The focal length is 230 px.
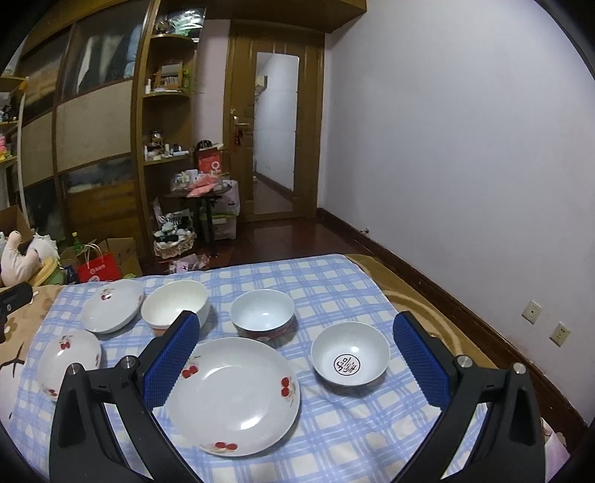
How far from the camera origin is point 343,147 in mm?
1831

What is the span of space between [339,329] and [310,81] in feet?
7.288

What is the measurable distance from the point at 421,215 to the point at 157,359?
4.546 feet

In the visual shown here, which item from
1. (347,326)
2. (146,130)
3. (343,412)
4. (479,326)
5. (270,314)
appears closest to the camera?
(343,412)

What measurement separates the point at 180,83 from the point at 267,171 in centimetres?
115.3

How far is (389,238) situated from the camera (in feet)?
4.882

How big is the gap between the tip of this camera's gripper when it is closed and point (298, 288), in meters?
0.375

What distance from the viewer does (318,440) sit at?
0.208 meters

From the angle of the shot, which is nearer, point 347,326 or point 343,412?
point 343,412

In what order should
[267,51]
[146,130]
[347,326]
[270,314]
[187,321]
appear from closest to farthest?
[187,321], [347,326], [270,314], [146,130], [267,51]

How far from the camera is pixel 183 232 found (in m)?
1.351

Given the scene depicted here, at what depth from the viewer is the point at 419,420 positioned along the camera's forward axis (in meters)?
0.213

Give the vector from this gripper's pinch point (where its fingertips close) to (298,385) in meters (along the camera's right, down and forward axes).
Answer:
(0.000, 0.145, 0.132)

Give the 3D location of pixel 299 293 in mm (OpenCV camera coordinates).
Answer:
(5, 100, 486)

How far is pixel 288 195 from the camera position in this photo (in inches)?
88.62

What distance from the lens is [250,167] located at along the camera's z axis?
1.949 meters

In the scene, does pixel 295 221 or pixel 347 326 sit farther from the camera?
pixel 295 221

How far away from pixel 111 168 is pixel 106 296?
1.179 m

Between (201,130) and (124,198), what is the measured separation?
0.878 meters

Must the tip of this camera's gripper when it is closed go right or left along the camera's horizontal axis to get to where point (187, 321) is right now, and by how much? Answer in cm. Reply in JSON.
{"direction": "left", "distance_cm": 5.1}

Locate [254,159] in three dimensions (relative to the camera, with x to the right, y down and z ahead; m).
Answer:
(-0.389, -0.791, 1.960)

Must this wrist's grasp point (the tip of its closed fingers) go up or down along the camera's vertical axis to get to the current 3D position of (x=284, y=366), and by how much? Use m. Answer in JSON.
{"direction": "down", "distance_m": 0.132}

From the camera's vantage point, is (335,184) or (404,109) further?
(335,184)

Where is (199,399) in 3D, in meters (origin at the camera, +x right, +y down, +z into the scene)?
(-0.138, 0.218, 0.251)

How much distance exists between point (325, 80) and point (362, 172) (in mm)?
1089

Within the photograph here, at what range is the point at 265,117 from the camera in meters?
1.823

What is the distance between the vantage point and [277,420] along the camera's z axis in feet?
0.769
